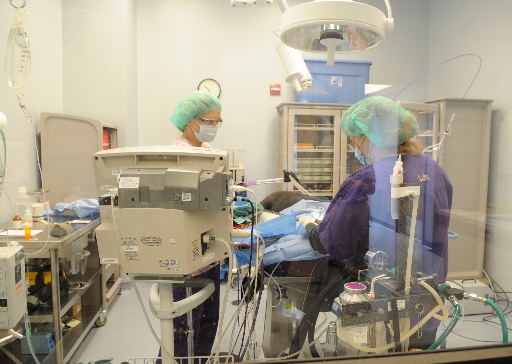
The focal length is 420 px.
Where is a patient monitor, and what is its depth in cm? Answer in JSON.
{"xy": [164, 207], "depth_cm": 105.9}
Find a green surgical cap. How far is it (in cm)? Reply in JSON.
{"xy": [379, 121], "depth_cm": 153.1}
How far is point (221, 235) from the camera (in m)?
1.160
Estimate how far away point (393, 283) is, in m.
1.207
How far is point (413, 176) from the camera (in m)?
1.373
